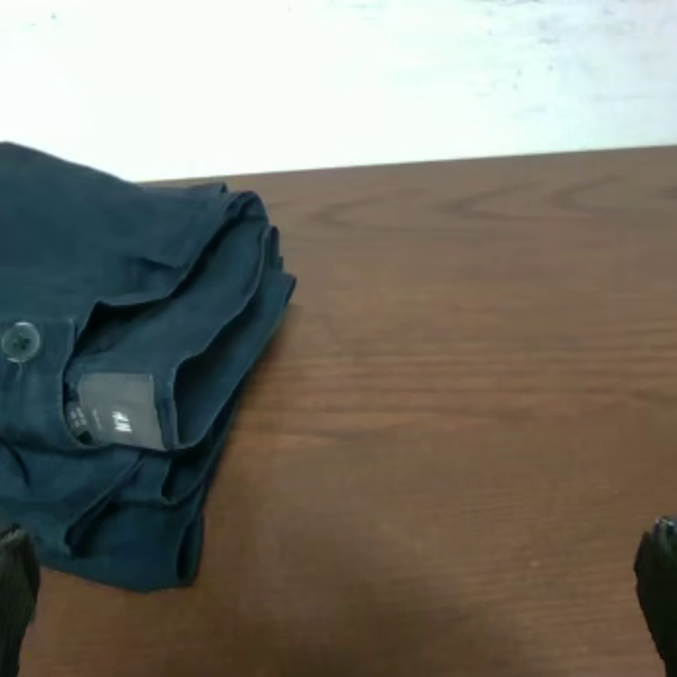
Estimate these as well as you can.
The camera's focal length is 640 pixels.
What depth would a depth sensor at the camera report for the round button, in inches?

9.8

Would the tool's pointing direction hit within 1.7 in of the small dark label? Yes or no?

No.

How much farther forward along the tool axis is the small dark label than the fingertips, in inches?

5.3

